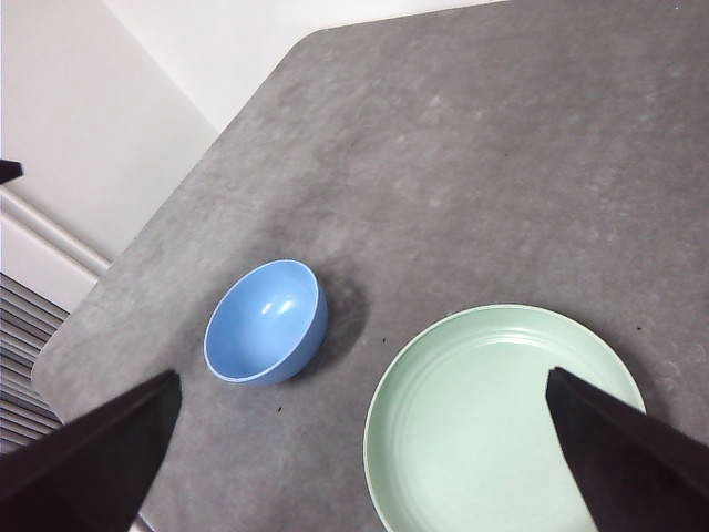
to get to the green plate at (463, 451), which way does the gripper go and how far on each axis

right: 7 centimetres, then down: 19 centimetres, then forward: 19 centimetres

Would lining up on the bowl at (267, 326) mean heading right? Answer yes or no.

no

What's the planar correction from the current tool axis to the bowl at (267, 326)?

left: 10 centimetres, then down: 19 centimetres

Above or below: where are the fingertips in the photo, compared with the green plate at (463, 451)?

above

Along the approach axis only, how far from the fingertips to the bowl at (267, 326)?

37 centimetres

